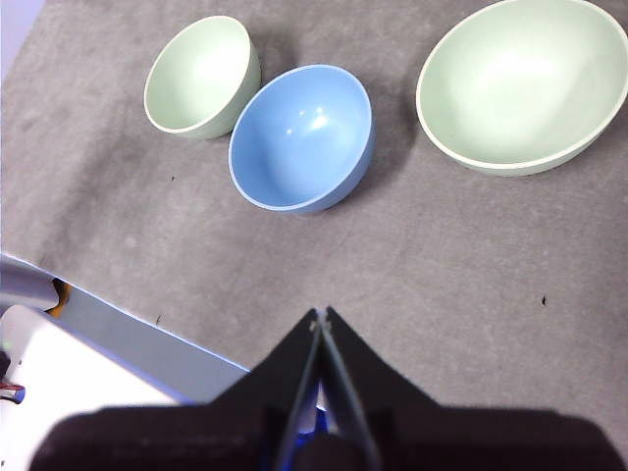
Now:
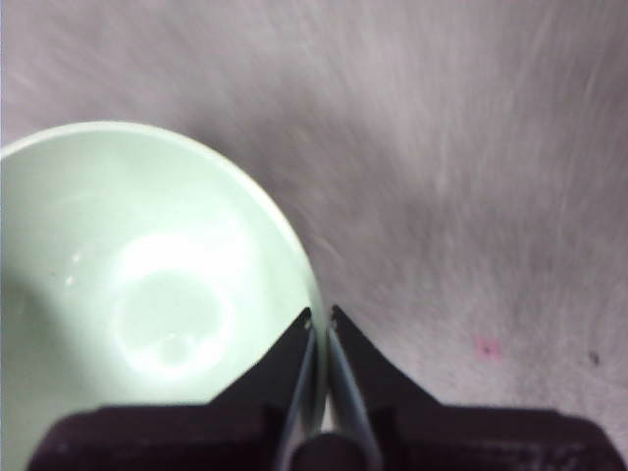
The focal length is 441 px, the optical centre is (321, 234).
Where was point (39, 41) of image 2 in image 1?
out of view
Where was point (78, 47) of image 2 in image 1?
out of view
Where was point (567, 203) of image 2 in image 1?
out of view
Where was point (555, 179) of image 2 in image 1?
out of view
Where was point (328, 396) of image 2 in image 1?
on the gripper
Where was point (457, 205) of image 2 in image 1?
out of view
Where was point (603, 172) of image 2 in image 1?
out of view
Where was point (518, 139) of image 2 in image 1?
out of view
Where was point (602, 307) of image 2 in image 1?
out of view
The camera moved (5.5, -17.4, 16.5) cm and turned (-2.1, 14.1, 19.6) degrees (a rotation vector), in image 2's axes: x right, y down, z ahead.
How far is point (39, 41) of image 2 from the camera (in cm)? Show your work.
Same point in image 1: out of view, so can't triangulate
Estimated depth ≈ 27.0 cm
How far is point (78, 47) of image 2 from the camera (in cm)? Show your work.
Same point in image 1: out of view, so can't triangulate
Estimated depth ≈ 26.1 cm
